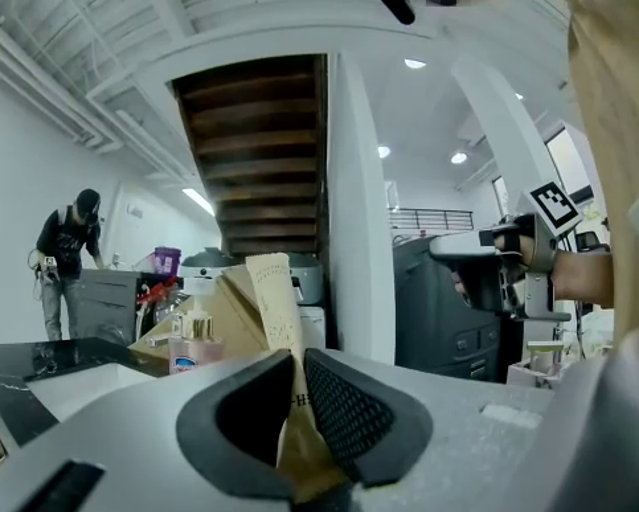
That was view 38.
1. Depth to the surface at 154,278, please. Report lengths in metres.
0.75 m
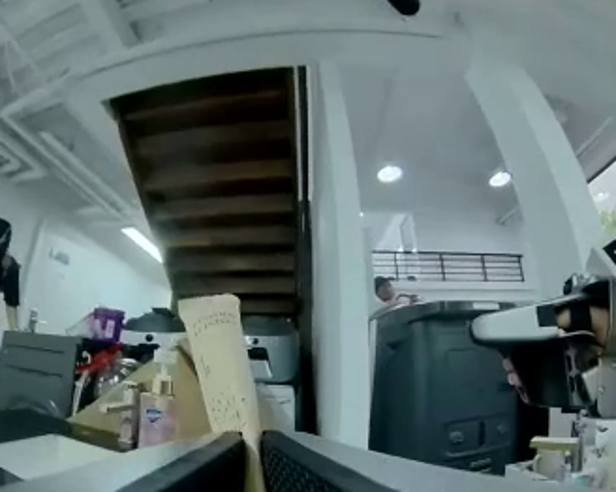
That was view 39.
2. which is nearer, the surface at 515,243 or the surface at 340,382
The surface at 340,382
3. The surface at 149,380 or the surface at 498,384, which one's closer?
The surface at 149,380
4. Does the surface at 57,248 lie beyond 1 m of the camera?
Yep
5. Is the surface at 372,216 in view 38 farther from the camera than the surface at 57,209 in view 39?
Nope
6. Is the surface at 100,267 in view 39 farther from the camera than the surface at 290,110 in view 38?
Yep
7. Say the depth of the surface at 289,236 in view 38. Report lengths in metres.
2.57 m
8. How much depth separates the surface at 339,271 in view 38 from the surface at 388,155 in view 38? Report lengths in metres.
3.30 m
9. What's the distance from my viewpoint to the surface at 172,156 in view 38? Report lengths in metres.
1.98 m
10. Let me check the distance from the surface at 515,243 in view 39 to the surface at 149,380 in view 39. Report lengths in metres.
9.39 m
